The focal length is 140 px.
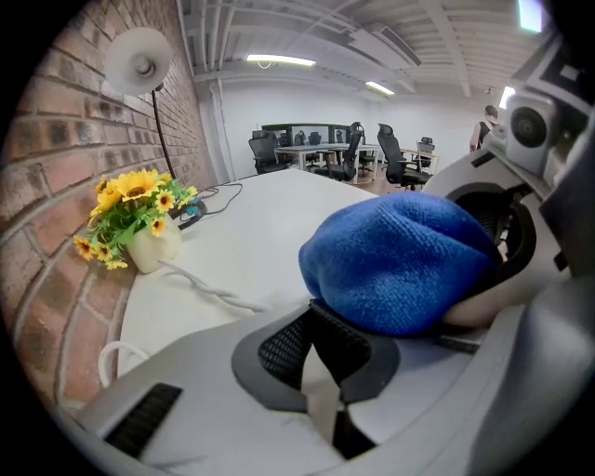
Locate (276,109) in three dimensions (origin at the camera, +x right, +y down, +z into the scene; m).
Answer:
(-0.828, -3.090, 2.790)

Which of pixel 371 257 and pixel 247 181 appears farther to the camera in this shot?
pixel 247 181

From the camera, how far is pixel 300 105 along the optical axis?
9.816ft

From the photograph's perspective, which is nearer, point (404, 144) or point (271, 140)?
point (271, 140)

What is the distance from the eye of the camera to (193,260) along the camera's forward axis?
0.645 ft

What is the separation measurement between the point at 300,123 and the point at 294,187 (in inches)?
157.24

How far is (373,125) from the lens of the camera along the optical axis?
3.96 metres

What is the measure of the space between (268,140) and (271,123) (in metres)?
0.97

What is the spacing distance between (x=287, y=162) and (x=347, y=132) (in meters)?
2.52

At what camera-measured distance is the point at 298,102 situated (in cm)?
292.6

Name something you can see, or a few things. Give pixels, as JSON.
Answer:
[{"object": "pale vase", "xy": [152, 249]}]

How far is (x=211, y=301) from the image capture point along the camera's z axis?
0.14 metres

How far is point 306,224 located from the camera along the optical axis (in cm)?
26.8

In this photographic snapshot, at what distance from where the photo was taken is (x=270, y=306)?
0.14m

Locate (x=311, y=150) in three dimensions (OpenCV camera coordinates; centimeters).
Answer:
(3.4, -132.4, 206.2)

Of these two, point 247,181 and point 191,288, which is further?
point 247,181

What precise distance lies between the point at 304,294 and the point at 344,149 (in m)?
2.75

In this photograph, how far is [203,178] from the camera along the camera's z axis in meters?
1.24
